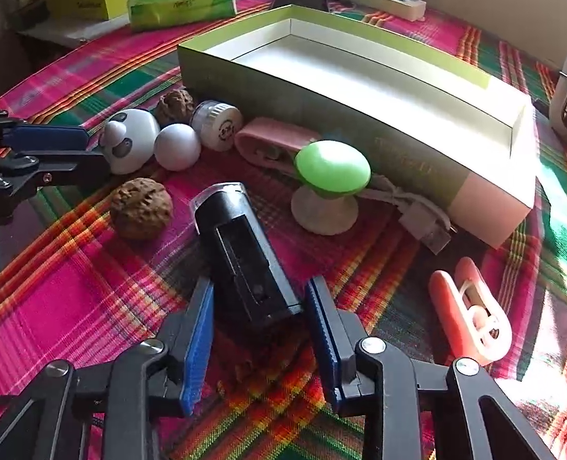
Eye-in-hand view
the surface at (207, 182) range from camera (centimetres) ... 16.6
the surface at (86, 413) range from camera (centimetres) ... 6.0
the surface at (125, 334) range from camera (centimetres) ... 11.6
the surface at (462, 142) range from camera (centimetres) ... 19.5
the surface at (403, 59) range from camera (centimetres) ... 23.9
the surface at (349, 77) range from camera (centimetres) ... 23.8
